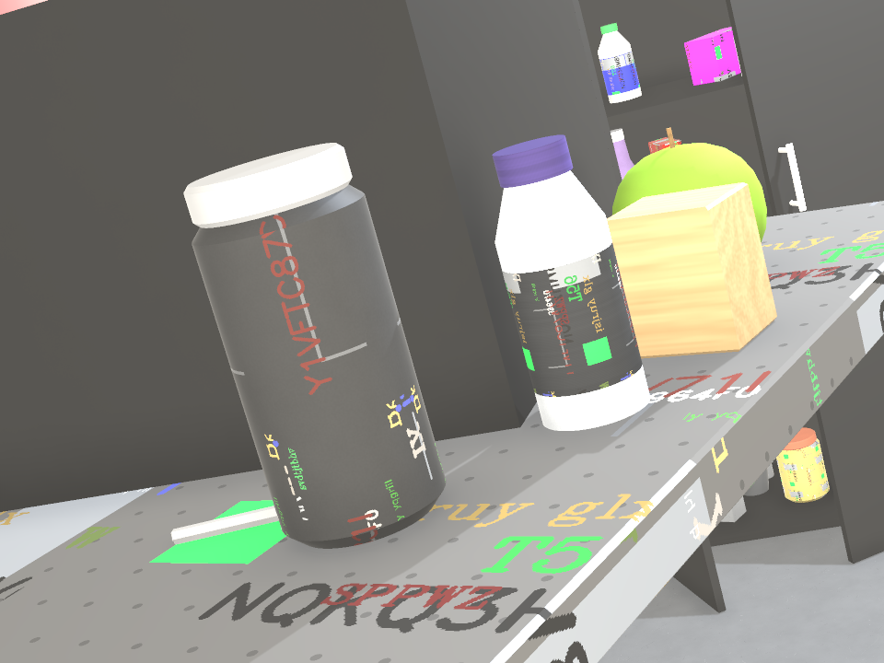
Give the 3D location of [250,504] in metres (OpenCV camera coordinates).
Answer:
(-0.080, 0.072, 0.606)

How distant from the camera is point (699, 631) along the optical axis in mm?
2329

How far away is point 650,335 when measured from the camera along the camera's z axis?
64.9 centimetres

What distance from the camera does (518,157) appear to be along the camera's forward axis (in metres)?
0.565

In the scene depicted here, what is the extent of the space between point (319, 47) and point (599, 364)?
0.556 feet

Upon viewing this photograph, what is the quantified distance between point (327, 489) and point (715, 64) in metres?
2.119

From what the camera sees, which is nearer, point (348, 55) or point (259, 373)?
point (259, 373)

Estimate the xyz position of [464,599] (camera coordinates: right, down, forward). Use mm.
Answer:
(7, 84, 455)

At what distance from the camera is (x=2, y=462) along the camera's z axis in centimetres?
68.9

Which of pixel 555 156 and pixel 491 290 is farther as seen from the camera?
pixel 491 290

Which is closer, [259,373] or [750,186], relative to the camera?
[259,373]

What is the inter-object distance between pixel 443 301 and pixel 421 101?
83 mm

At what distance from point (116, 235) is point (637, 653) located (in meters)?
1.826

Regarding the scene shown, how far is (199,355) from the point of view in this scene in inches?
25.24

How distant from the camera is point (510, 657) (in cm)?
41.4

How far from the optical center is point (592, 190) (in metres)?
0.809

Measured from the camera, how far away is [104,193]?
0.630 metres
